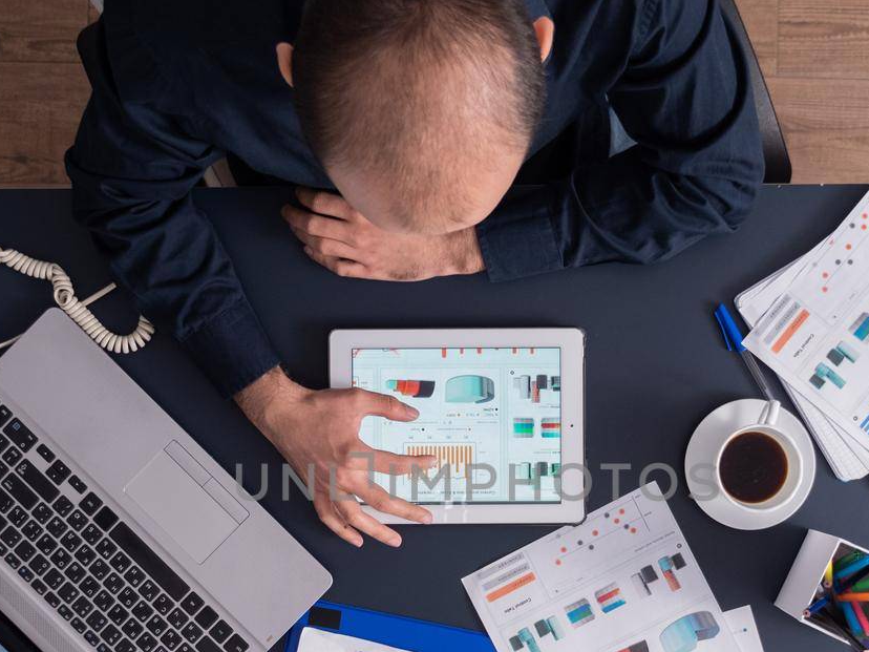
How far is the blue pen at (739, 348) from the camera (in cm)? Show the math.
Opposite edges: (716, 304), (769, 400)
True span across the view ≈ 11.9 cm
Apparent span = √((769 - 716)² + (400 - 304)²) = 110 px
Focal length ≈ 1100 px
Distance from the camera = focal length × true span / apparent span = 1100 × 11.9 / 110 = 119.0 cm
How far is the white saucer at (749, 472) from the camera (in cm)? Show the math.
Opposite edges: (683, 464), (816, 464)
True span across the view ≈ 13.9 cm
Apparent span = 816 - 683 = 133 px
Distance from the camera = focal length × true span / apparent span = 1100 × 13.9 / 133 = 115.0 cm
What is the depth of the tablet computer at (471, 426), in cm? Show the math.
Opposite edges: (328, 383), (583, 383)
True span across the view ≈ 27.4 cm
Apparent span = 583 - 328 = 255 px
Distance from the camera = focal length × true span / apparent span = 1100 × 27.4 / 255 = 118.2 cm
